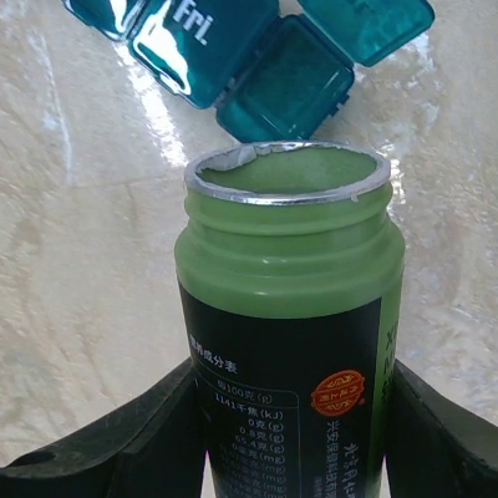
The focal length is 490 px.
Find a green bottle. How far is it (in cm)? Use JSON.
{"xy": [289, 249], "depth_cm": 8.7}
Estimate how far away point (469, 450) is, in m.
0.08
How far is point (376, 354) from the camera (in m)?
0.10
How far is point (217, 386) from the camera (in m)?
0.11
